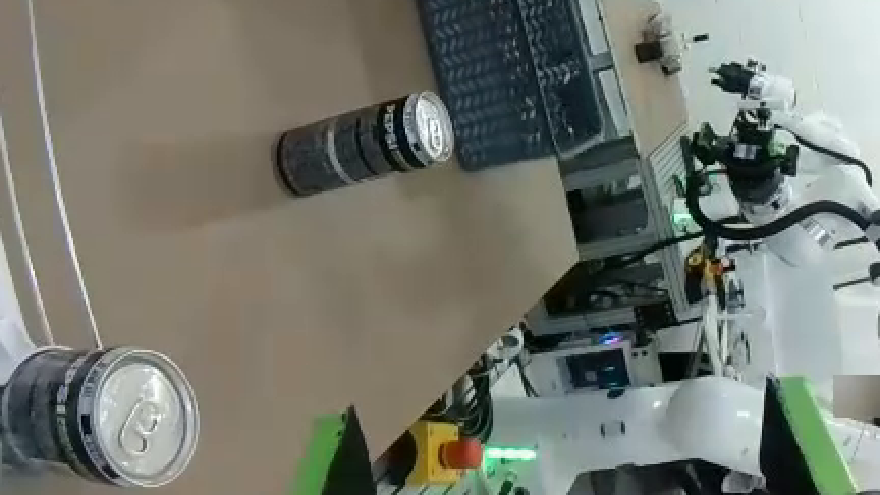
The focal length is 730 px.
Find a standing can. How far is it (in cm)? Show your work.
Position in the image: (359, 143)
Opposite edges: (354, 110), (371, 177)
Span in pixels = sqrt((371 - 354)^2 + (177 - 110)^2) = 69 px
Actual span ≈ 5.3 cm
Depth = focal length * actual span / span in pixels = 730 * 5.3 / 69 = 56.1 cm
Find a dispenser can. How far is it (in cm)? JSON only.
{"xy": [86, 414], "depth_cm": 22.9}
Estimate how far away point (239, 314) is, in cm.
49.8
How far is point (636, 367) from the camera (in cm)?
307.5
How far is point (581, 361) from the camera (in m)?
3.103
